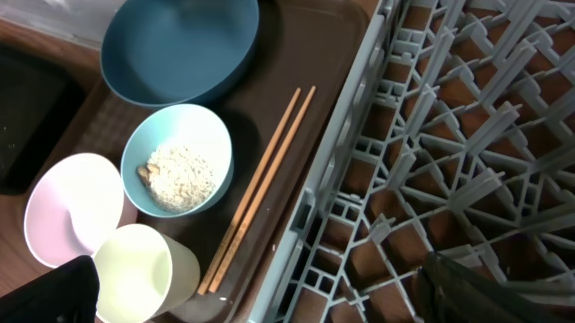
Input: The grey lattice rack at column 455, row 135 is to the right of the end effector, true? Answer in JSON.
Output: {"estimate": true}
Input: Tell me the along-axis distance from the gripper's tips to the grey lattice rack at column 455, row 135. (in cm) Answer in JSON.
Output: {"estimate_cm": 21.2}
